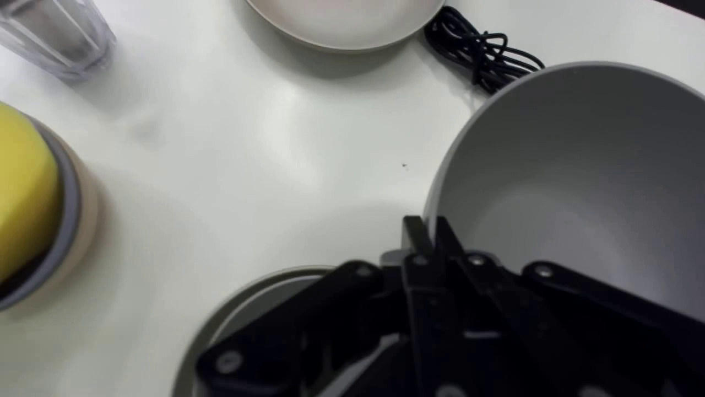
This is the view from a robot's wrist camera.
**Question:** Checking: how far is the point at (684, 143) from my camera right now?
**Answer:** 7.8 inches

**Question:** The point at (58, 89) — depth?
**Answer:** 14.6 inches

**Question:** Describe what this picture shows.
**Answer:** A black robotic gripper is at the rim of a grey bowl over a white surface, with other round dishes, a bundled black cable, a clear container and a yellow object in a cup-like container around it.

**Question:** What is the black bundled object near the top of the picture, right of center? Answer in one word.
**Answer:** Cable

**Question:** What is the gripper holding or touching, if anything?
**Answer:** The rim of a grey bowl

